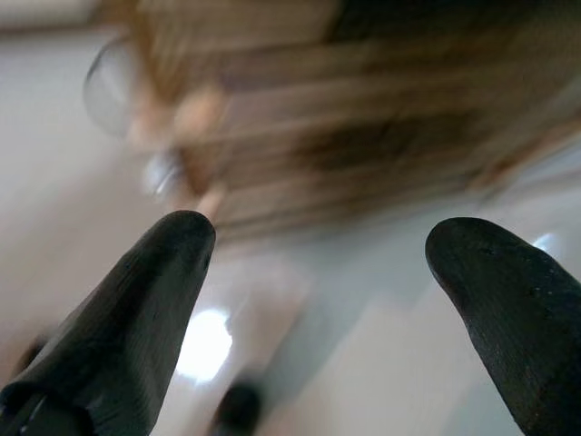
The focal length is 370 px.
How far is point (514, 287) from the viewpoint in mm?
70

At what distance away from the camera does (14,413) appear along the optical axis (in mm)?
50

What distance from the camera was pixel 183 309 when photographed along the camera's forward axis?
82 millimetres

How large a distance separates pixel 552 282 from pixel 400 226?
72.1 cm

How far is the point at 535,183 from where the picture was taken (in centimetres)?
78.6

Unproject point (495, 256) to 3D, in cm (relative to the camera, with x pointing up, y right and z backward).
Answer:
(-0.9, 4.5, -7.7)

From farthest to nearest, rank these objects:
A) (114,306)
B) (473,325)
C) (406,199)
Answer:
(406,199) → (473,325) → (114,306)

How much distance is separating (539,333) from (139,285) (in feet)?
0.244

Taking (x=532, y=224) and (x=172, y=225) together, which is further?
(x=532, y=224)

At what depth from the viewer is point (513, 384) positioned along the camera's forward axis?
0.236 feet

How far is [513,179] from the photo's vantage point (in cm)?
76.8

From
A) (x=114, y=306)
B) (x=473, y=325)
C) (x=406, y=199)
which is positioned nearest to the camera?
(x=114, y=306)

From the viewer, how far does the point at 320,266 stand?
703 millimetres

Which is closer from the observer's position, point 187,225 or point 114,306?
point 114,306

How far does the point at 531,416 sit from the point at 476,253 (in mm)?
33

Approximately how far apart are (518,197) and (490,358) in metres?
0.848

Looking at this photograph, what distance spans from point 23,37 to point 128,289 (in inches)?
37.26

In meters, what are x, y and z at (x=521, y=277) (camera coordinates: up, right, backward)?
(-0.012, 0.046, -0.069)

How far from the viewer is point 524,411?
0.069m

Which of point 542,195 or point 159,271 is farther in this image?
point 542,195

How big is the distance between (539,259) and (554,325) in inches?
0.63

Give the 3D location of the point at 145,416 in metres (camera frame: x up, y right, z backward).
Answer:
(-0.038, -0.027, -0.067)

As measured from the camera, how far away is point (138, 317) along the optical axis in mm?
63
